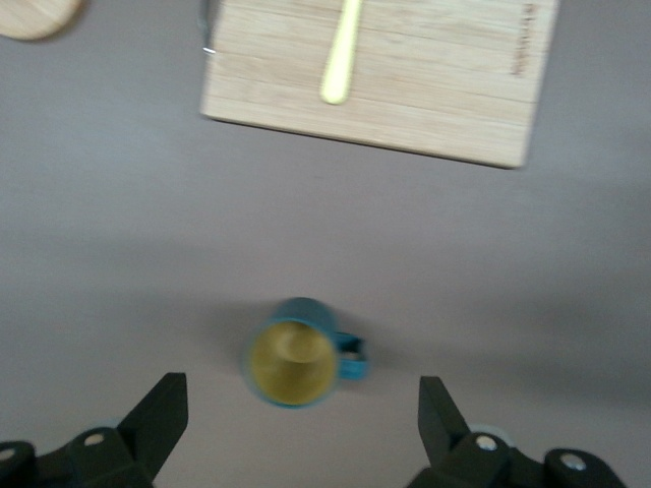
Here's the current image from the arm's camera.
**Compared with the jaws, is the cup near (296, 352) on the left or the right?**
Left.

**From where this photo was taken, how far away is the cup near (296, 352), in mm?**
429 mm.

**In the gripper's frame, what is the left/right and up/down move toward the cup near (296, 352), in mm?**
25 mm to the left / 74 mm down.

